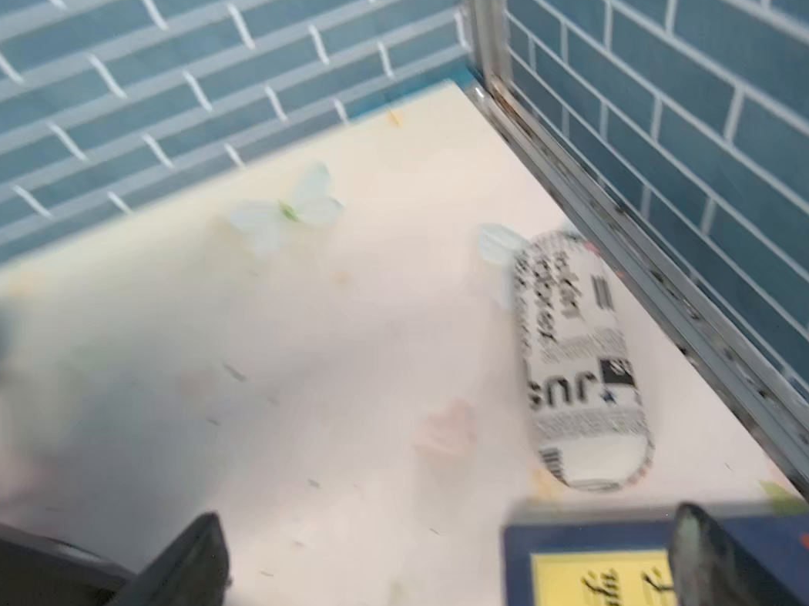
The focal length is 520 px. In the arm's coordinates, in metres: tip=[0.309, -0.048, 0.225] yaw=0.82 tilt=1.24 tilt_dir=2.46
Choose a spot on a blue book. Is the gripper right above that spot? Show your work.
Blue book: at (584, 595)
Where the gripper would land: below the image
Error right in the image: about 0.034 m
Error up in the image: about 0.031 m
Image right, in the arm's axes = (cos(yaw), sin(yaw)) = (cos(0.82), sin(0.82)) = (0.682, 0.731)
Image up, in the arm's axes = (-sin(yaw), cos(yaw)) = (-0.731, 0.682)
Move = error right * image right + error up * image up = 0.034 * (0.682, 0.731) + 0.031 * (-0.731, 0.682) = (0.001, 0.046) m
Goal = tip + move = (0.309, -0.048) + (0.001, 0.046) = (0.310, -0.002) m
Distance to move = sqrt(0.001^2 + 0.046^2) = 0.046 m
Lined up (within 0.02 m)? 0.046 >= 0.02, so no
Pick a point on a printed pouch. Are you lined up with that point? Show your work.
Printed pouch: at (575, 370)
Where the gripper would land: below the image
Error right in the image: about 0.048 m
Error up in the image: about 0.132 m
Image right, in the arm's axes = (cos(yaw), sin(yaw)) = (cos(0.82), sin(0.82)) = (0.682, 0.731)
Image up, in the arm's axes = (-sin(yaw), cos(yaw)) = (-0.731, 0.682)
Move = error right * image right + error up * image up = 0.048 * (0.682, 0.731) + 0.132 * (-0.731, 0.682) = (-0.064, 0.125) m
Goal = tip + move = (0.309, -0.048) + (-0.064, 0.125) = (0.245, 0.077) m
Distance to move = sqrt((-0.064)^2 + 0.125^2) = 0.140 m
Lined up (within 0.02 m)? 0.140 >= 0.02, so no
